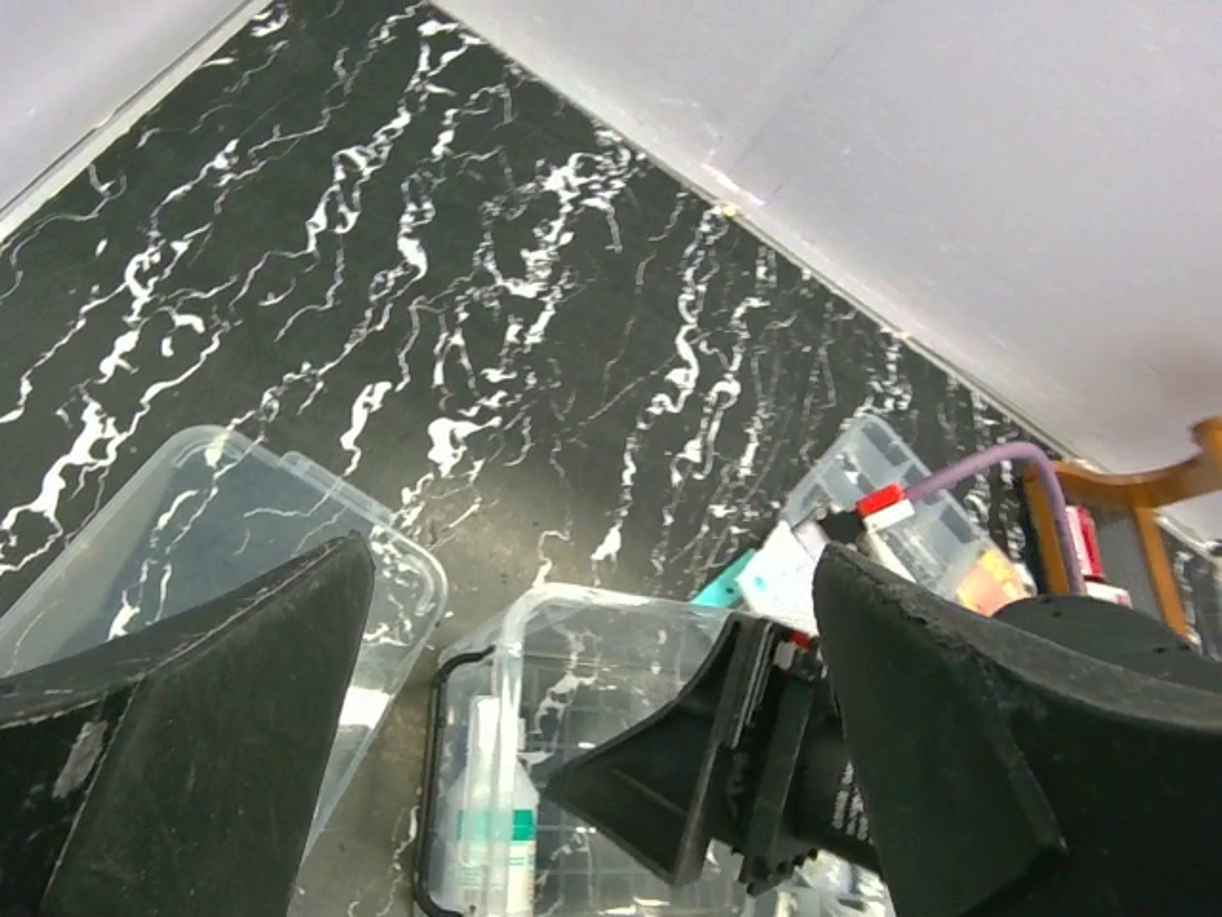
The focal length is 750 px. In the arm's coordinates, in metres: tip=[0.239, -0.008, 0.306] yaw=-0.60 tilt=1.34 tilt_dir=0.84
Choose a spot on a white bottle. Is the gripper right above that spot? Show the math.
White bottle: at (489, 831)
Where the gripper would land: (331, 711)
Offset right in the picture ≈ 0.045 m
Offset up in the picture ≈ -0.054 m
Picture right, in the arm's axes = (cos(yaw), sin(yaw)) = (cos(-0.60), sin(-0.60)) = (0.825, -0.565)
Picture up, in the arm's axes = (-sin(yaw), cos(yaw)) = (0.565, 0.825)
Move = offset right × picture right + offset up × picture up = 0.045 × (0.825, -0.565) + (-0.054) × (0.565, 0.825) = (0.007, -0.070) m
Goal = tip + move = (0.239, -0.008) + (0.007, -0.070) = (0.246, -0.078) m
Distance to move = √(0.007² + (-0.070)²) = 0.070 m
Lined up (within 0.02 m)? 0.070 ≥ 0.02, so no
